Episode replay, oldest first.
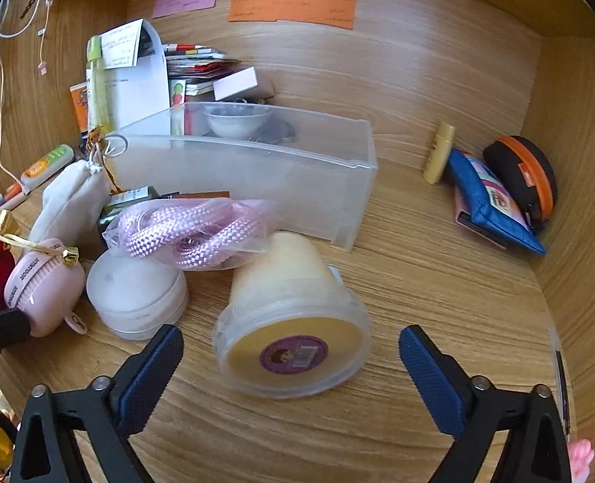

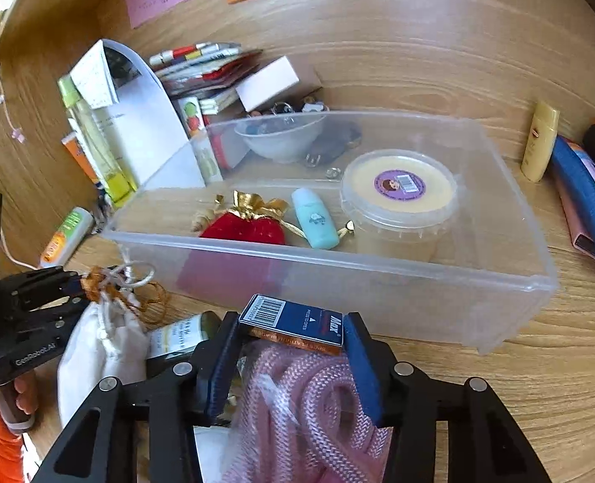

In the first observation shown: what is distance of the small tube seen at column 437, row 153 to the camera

The camera is 33.4 cm from the small tube seen at column 437, row 153.

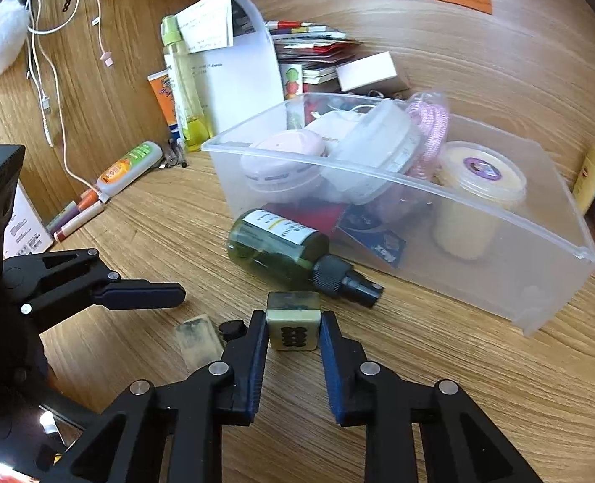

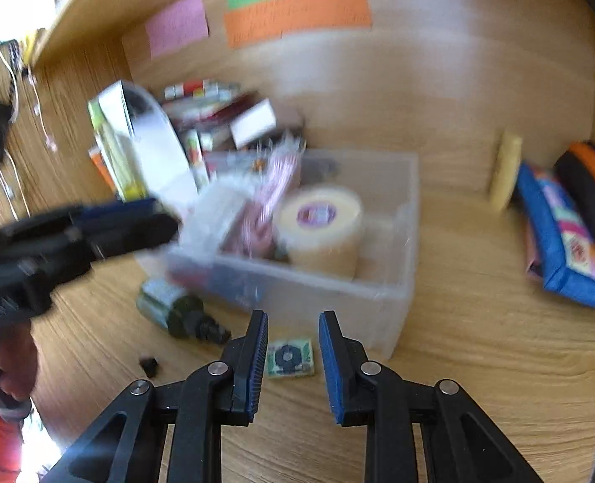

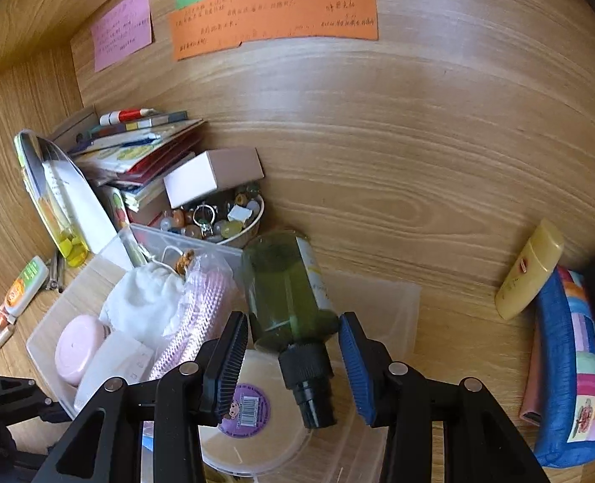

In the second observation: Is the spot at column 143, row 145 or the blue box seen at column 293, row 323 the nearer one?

Pretty sure it's the blue box seen at column 293, row 323.

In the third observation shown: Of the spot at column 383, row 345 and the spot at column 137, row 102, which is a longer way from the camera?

The spot at column 137, row 102 is further away.

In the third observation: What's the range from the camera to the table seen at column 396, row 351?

Its depth is about 12.8 cm.

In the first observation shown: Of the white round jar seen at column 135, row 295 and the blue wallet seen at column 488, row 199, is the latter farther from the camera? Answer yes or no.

yes

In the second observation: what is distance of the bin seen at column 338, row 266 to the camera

Depth: 9.6 cm.

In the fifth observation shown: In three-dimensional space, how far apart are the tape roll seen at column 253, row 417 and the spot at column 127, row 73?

Somewhere around 39.6 cm.

